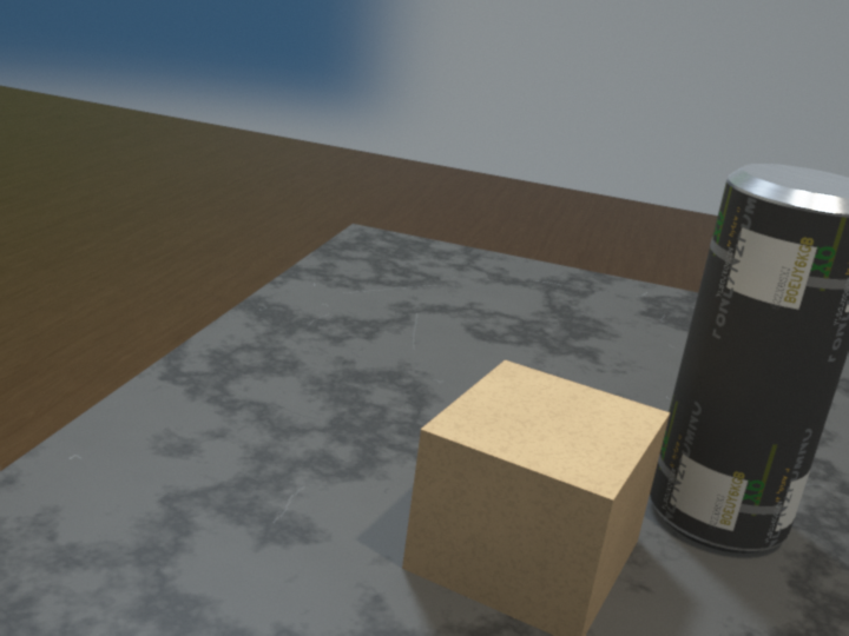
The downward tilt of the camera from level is 22 degrees.
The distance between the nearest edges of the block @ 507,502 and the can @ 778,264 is 1.4cm.
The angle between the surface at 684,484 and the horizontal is 90 degrees.
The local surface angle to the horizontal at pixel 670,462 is 90 degrees.
